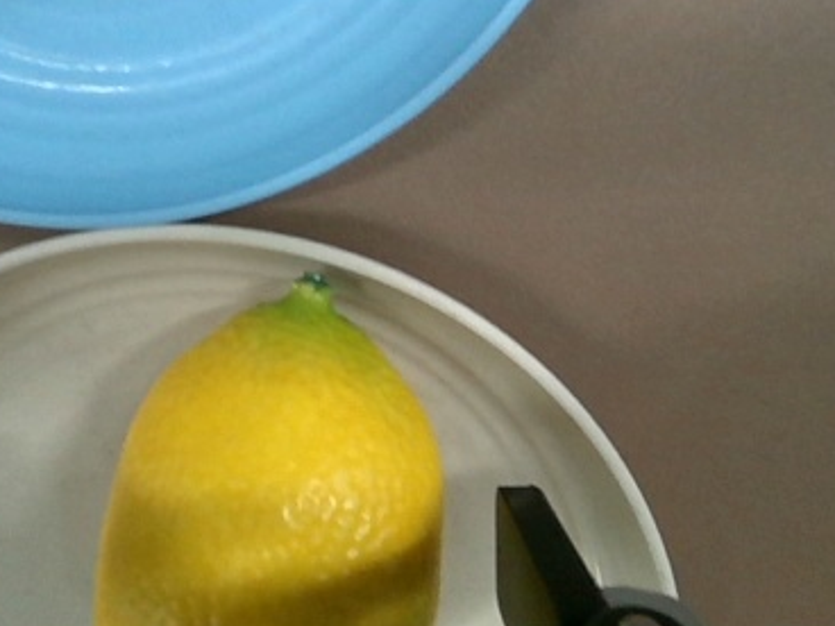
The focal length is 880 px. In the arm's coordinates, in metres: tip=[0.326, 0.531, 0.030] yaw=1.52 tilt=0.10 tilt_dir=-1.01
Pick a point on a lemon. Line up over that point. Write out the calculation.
Lemon: at (275, 518)
Going straight down, the gripper lands at: (240, 502)
Gap right in the picture ≈ 0.009 m
Gap up in the picture ≈ 0.013 m
Picture right, in the arm's axes = (cos(yaw), sin(yaw)) = (cos(1.52), sin(1.52)) = (0.051, 0.999)
Picture up, in the arm's axes = (-sin(yaw), cos(yaw)) = (-0.999, 0.051)
Move = gap right × picture right + gap up × picture up = 0.009 × (0.051, 0.999) + 0.013 × (-0.999, 0.051) = (-0.013, 0.010) m
Target = tip + move = (0.326, 0.531) + (-0.013, 0.010) = (0.313, 0.541) m
Distance to move = √((-0.013)² + 0.010²) = 0.016 m
Lined up to begin with (within 0.02 m)? 0.016 < 0.02, so yes
